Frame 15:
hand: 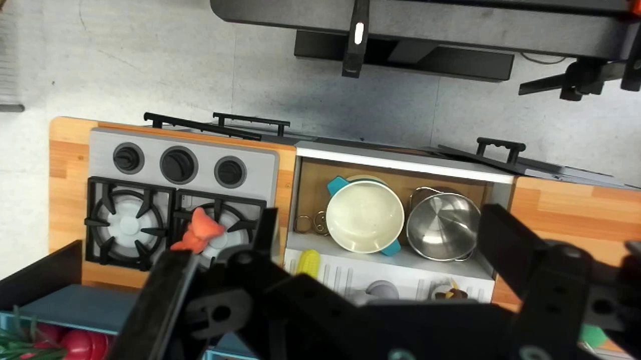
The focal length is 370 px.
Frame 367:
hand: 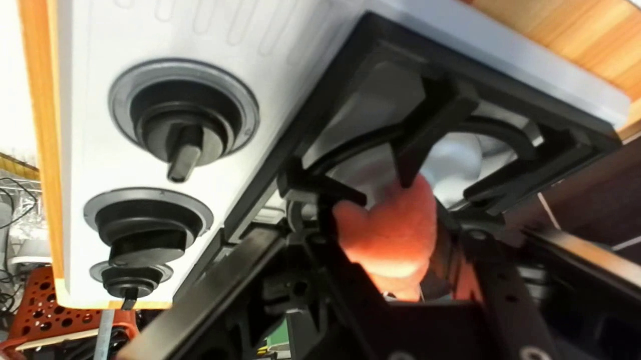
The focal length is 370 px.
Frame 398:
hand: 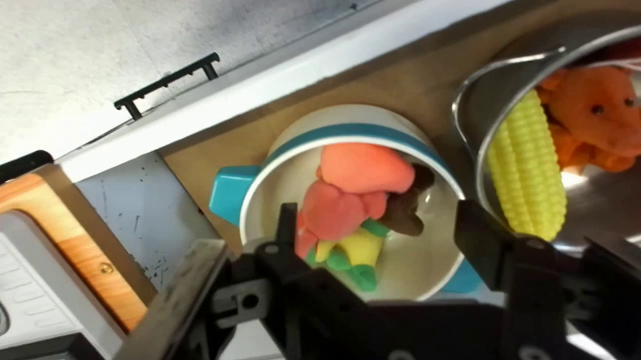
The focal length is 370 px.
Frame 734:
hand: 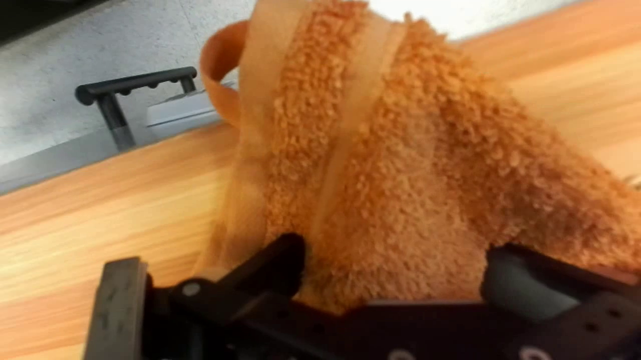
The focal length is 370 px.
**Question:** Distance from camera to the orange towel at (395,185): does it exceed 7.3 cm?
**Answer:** Yes.

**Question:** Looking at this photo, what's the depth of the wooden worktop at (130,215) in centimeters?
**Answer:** ~14.2 cm.

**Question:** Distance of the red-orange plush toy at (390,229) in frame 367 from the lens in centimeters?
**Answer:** ~13.1 cm.

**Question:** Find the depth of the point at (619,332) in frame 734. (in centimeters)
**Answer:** ~7.3 cm.

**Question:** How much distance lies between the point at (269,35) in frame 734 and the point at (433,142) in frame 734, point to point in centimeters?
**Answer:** ~5.8 cm.

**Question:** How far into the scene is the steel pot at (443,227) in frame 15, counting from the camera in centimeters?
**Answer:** ~63.1 cm.

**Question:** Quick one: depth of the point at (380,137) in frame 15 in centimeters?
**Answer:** ~115.9 cm.

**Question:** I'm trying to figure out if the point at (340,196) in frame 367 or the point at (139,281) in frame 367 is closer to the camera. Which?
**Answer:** The point at (340,196) in frame 367.

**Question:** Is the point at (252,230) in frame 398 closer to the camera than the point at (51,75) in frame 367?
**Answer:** No.

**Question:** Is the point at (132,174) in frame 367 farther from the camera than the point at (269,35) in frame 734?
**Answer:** Yes.

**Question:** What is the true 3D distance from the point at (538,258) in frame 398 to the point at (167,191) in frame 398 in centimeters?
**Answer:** ~23.1 cm.

